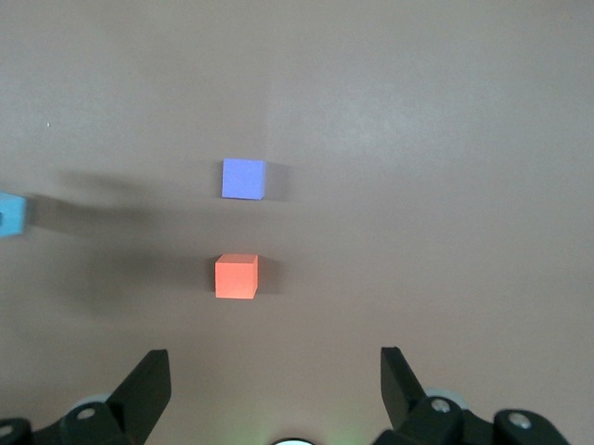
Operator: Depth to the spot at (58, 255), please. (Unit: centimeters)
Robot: ~64.4 centimeters
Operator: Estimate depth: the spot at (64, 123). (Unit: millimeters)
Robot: ~603 millimeters
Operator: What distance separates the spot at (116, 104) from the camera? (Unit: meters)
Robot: ~0.596 meters
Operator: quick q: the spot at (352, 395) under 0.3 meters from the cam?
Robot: no
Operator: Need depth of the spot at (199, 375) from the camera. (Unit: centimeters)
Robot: ~68.2 centimeters
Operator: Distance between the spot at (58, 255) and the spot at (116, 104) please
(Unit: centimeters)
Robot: ~29.2 centimeters
